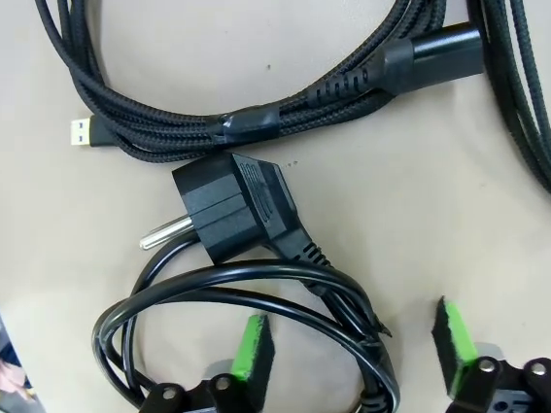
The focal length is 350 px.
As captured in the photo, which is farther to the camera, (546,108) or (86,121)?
(86,121)

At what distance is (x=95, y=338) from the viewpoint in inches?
6.16

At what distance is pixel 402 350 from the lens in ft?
0.50

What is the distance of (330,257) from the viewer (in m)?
0.14

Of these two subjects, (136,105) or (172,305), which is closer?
(136,105)

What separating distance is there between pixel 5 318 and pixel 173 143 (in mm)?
221

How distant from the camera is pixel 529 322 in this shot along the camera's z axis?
136 mm

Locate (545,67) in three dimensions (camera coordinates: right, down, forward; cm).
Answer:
(11.0, -5.7, 10.5)

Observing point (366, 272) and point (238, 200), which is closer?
point (238, 200)

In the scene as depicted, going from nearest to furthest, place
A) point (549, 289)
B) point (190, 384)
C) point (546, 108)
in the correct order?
point (546, 108) → point (549, 289) → point (190, 384)

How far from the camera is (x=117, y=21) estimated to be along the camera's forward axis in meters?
0.13

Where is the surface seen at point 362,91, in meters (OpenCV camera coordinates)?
(0.027, -0.036, 0.103)

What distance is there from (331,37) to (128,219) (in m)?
0.12

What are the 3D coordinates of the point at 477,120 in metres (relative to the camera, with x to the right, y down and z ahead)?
(0.078, -0.033, 0.118)

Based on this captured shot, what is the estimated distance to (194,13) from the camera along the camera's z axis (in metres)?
0.12

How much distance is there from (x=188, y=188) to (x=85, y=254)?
99mm

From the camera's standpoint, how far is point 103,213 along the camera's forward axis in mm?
158

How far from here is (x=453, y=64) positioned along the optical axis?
88 mm

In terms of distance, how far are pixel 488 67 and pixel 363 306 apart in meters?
0.10

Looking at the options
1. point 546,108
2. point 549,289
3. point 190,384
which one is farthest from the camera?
point 190,384

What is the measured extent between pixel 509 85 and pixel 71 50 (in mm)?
170

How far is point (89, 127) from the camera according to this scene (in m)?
0.14

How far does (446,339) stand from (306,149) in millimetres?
88
